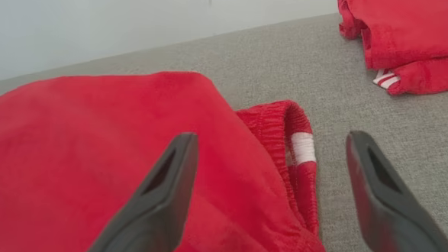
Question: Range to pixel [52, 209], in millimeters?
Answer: 189 millimeters

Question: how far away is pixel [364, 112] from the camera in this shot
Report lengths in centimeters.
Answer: 24.4 centimeters

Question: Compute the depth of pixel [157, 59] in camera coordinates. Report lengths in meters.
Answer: 0.413 meters

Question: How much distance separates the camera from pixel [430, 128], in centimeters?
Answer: 21.7 centimeters

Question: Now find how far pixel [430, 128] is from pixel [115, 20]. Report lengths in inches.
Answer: 20.9 inches

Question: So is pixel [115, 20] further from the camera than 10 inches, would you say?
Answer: yes

